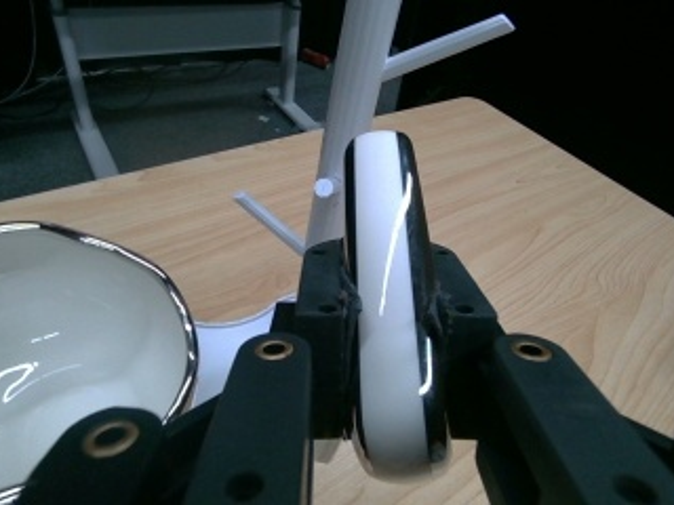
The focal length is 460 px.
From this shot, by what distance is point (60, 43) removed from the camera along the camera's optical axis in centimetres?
133.6

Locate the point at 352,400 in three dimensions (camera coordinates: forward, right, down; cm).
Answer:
(7.9, 0.3, 2.6)

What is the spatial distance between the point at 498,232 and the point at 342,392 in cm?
38.5

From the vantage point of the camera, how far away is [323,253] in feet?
0.361

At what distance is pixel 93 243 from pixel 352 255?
17.6cm

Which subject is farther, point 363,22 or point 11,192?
point 11,192

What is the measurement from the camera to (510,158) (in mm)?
536

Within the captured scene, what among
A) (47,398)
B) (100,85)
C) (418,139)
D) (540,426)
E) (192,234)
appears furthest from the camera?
(100,85)

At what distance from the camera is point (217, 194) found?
409mm

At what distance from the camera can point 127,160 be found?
147.6cm

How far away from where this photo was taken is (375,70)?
0.575ft

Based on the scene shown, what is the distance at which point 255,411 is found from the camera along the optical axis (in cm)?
5.9

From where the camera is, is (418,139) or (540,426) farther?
(418,139)

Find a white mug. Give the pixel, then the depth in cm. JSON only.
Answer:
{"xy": [20, 348], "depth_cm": 22.4}

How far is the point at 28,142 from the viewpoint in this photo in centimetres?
147.3

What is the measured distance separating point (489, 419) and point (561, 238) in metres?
0.413

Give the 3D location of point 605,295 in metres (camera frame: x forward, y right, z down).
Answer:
(0.391, 0.230, 0.037)

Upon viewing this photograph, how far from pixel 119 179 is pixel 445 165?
0.329 m
